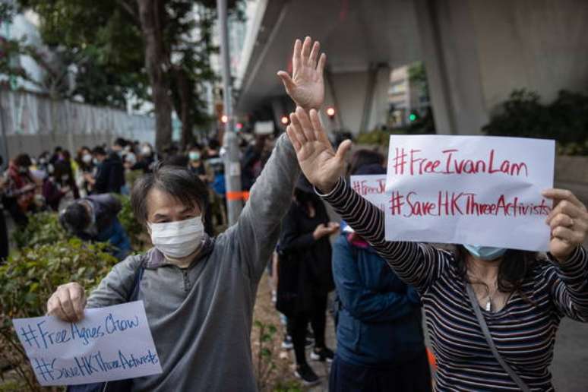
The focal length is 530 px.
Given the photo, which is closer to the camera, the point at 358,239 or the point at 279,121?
the point at 358,239

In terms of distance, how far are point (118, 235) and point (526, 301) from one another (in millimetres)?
3363

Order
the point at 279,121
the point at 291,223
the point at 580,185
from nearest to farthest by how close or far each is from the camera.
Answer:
the point at 291,223 < the point at 580,185 < the point at 279,121

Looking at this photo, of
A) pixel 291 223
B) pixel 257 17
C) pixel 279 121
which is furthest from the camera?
pixel 279 121

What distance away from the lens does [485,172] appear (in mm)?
1646

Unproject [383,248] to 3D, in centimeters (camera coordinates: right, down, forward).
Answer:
(31, 18, 184)

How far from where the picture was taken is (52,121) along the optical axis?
27297mm

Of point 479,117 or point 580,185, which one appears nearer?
point 580,185

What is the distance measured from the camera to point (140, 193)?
1892 millimetres

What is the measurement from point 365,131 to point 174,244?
38.9 meters

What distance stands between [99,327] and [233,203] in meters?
6.38

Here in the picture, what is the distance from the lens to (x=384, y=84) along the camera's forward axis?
40750 mm

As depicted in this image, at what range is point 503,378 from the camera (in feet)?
5.75

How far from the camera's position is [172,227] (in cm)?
183

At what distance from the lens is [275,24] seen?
1909 cm

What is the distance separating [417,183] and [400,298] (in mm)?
1040

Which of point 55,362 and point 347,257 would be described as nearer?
point 55,362

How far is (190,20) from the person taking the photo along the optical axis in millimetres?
19875

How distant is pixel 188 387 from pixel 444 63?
16215 mm

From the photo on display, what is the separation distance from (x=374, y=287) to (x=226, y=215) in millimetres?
8311

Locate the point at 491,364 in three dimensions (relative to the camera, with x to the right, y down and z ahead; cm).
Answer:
(66, 56, 177)

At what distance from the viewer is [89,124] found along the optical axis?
35.1 meters

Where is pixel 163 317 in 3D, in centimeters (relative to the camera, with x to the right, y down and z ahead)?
(-44, 41, 178)
